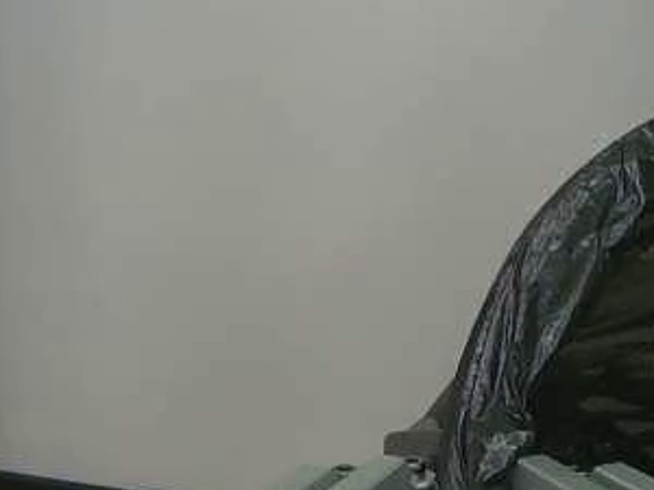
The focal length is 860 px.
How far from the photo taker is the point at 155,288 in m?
0.725

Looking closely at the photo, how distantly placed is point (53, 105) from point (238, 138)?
0.491ft

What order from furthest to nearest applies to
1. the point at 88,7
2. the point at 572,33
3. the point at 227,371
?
the point at 227,371
the point at 88,7
the point at 572,33

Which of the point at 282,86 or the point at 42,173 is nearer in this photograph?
the point at 282,86

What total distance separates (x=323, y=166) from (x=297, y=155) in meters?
0.022

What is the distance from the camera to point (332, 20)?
629 millimetres

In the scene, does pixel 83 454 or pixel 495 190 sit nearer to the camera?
pixel 495 190

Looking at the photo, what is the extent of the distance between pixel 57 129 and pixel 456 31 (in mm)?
322

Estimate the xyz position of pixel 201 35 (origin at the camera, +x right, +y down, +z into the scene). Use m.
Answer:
(-0.092, -0.156, 0.652)

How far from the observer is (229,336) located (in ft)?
2.378

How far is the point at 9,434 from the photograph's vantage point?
798mm

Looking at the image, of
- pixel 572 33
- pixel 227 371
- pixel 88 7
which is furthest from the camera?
pixel 227 371

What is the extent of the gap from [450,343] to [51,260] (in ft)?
1.106

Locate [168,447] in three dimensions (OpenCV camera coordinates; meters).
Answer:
(-0.138, 0.179, 0.770)

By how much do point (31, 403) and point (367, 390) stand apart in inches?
11.93

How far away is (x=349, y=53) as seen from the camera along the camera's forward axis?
2.079ft

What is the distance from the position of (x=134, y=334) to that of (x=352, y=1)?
0.332 meters

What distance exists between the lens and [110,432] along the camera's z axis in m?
0.777

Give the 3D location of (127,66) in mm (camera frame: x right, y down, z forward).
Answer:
(-150, -136, 670)

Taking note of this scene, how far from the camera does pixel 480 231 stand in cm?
65.5

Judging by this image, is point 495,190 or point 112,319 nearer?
point 495,190

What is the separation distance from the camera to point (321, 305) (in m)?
0.700

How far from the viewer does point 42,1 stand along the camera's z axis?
2.189 feet
